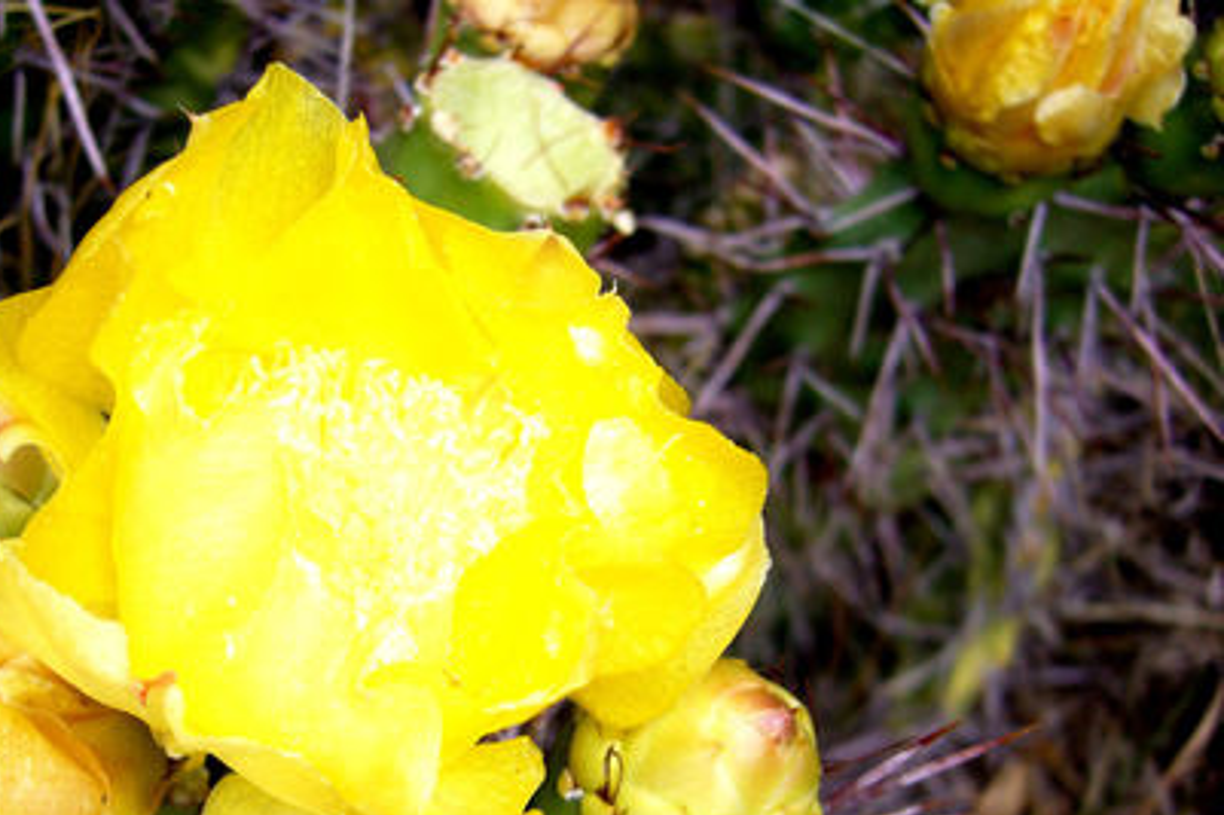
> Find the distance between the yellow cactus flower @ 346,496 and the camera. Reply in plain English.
In camera coordinates, the yellow cactus flower @ 346,496 has a depth of 22.7 cm.
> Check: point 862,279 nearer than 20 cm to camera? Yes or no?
No
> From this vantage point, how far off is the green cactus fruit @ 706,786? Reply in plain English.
The camera is separated from the green cactus fruit @ 706,786 by 20.9 cm.
